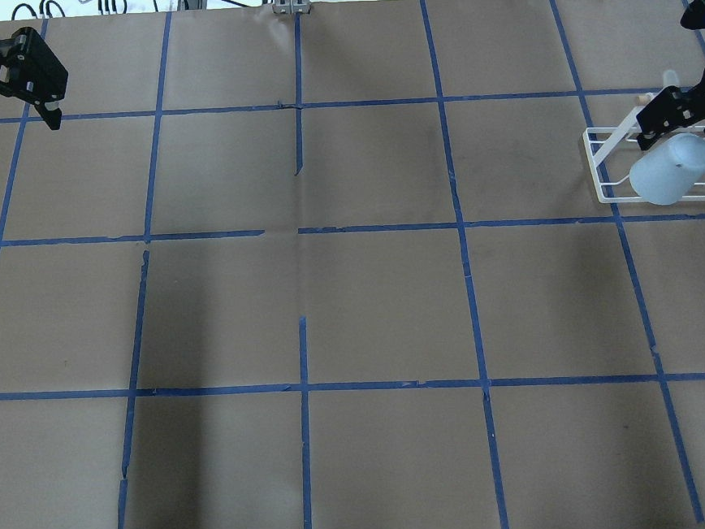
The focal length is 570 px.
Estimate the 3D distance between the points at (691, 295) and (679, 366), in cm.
11.0
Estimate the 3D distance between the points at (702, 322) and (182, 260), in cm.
75.4
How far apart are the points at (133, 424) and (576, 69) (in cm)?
92.2
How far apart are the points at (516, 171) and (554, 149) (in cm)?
7.5
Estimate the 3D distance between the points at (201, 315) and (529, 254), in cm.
49.6
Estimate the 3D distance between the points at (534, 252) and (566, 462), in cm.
29.3
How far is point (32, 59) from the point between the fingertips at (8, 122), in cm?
11.4
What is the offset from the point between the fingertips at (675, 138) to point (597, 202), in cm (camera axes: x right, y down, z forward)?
-2.4, 7.3, 14.1
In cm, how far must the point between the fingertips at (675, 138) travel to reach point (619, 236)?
17.7
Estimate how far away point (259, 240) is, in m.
0.880
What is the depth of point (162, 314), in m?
0.840
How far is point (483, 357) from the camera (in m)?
0.791
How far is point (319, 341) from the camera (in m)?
0.808
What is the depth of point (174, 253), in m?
0.880
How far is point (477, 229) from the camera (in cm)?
86.9
